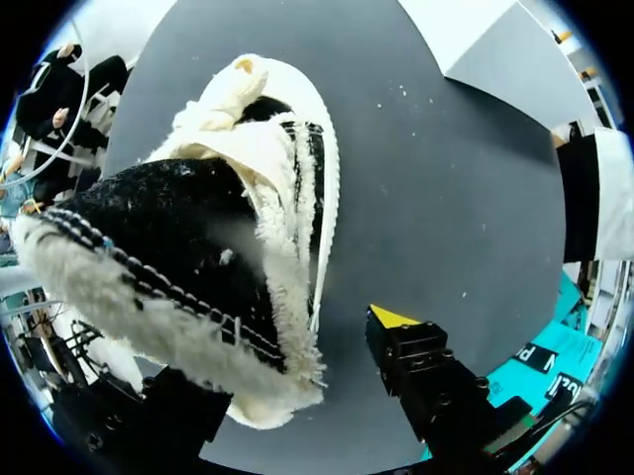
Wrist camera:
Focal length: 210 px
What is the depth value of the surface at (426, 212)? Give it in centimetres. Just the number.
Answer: 14.8
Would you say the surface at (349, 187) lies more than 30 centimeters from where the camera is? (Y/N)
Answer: N
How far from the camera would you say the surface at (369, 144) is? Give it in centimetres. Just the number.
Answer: 14.4
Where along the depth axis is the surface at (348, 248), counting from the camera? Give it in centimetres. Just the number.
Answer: 14.7
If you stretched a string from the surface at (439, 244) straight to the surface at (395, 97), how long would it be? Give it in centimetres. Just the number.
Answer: 13.1
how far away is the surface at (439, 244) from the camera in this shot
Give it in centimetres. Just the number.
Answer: 14.9
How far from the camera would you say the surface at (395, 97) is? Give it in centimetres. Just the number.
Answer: 14.3
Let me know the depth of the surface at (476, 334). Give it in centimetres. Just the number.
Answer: 15.6
